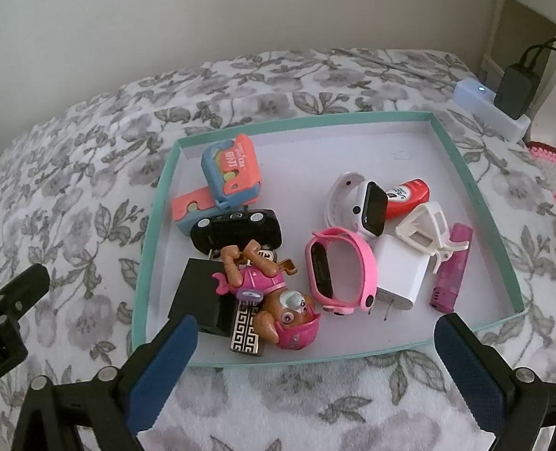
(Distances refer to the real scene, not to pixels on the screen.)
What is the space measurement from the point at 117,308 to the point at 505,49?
0.749 meters

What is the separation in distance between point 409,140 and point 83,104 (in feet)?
2.367

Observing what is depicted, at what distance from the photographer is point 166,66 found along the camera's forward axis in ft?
1.741

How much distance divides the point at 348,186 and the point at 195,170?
0.574 feet

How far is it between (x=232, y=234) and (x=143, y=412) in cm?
17.0

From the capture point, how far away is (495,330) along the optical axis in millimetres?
170

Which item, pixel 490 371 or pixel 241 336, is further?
pixel 241 336

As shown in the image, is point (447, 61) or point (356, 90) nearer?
point (356, 90)

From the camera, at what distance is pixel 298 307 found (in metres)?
0.177

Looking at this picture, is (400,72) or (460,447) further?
(400,72)

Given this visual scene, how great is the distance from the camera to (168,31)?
1.540 ft

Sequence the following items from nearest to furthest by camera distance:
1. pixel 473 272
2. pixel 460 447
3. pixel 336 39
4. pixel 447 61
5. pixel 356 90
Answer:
pixel 460 447 → pixel 473 272 → pixel 356 90 → pixel 447 61 → pixel 336 39

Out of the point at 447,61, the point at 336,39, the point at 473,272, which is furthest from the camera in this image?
the point at 336,39

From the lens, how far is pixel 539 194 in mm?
227

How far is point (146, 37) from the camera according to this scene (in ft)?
1.560

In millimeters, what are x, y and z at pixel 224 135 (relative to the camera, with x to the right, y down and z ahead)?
(-62, -100, 308)

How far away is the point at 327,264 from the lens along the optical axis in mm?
213

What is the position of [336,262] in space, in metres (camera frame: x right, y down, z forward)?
(0.047, 0.030, 0.227)

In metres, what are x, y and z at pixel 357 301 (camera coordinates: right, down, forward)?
(0.052, 0.050, 0.179)

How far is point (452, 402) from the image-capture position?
15.0 centimetres

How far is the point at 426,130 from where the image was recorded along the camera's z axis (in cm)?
28.9

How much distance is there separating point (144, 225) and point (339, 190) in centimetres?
20.7

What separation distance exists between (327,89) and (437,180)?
21.1cm
